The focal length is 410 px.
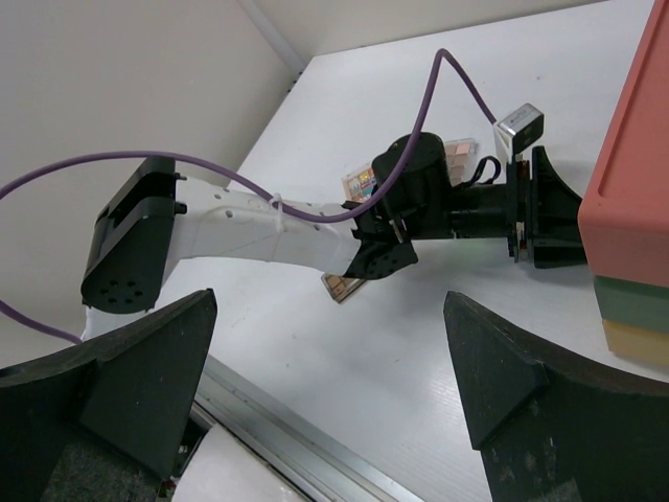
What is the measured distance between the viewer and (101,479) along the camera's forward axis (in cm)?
8.2

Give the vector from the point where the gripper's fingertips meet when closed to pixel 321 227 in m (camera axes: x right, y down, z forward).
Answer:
(-0.016, -0.039, 0.243)

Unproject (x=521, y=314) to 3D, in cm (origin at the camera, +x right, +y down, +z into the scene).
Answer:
(18.3, 6.8, 42.1)

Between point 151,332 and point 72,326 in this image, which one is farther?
point 72,326

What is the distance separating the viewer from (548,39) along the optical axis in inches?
23.57

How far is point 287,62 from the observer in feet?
3.352

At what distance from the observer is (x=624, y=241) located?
0.214m

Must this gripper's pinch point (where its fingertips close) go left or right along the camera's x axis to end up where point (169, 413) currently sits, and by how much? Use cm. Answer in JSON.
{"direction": "left", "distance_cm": 4.2}

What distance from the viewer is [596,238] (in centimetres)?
22.4

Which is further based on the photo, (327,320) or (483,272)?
(327,320)

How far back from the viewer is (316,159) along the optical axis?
75.8cm

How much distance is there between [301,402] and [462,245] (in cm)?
27.8

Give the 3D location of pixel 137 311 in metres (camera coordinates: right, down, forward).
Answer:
(-0.186, 0.057, 0.366)

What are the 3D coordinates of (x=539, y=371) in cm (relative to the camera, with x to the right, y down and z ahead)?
(3.7, 2.4, 7.8)

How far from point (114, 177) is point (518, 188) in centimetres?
72.9

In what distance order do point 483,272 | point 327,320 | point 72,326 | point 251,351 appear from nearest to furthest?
point 483,272 < point 327,320 < point 251,351 < point 72,326

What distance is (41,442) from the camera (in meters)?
0.065

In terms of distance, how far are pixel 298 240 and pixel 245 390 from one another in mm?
299

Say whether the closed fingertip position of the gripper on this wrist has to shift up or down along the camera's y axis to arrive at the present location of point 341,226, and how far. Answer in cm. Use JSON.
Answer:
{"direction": "up", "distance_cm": 4.0}

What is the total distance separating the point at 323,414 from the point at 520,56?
57.7 cm

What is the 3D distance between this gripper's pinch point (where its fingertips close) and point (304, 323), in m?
0.435

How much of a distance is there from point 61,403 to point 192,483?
0.551 meters

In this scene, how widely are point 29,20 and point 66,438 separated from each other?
0.844 metres

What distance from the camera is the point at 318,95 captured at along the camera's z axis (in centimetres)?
88.0

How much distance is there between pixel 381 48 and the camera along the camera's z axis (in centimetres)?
84.3

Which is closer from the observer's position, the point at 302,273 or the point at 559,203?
the point at 559,203

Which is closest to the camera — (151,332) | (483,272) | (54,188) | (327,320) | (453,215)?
(151,332)
